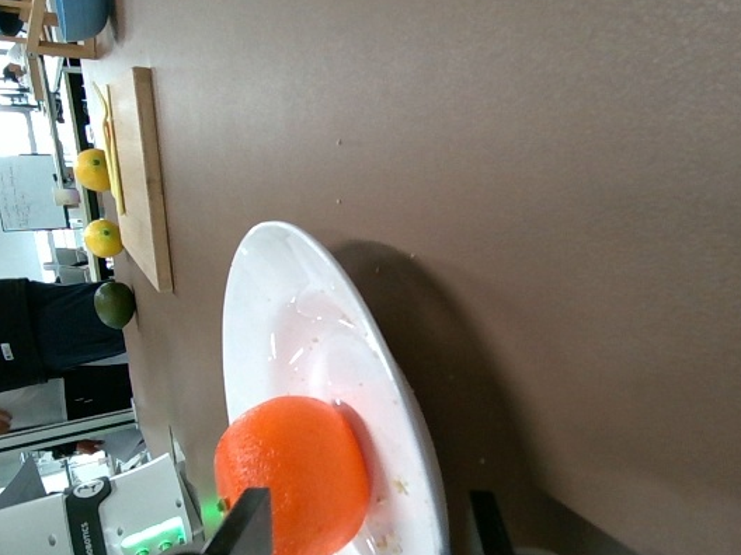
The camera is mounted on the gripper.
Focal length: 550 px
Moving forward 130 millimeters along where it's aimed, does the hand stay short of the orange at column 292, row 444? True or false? False.
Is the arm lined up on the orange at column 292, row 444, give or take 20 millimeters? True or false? False.
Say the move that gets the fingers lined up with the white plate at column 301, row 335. 39 millimeters left and 40 millimeters up.
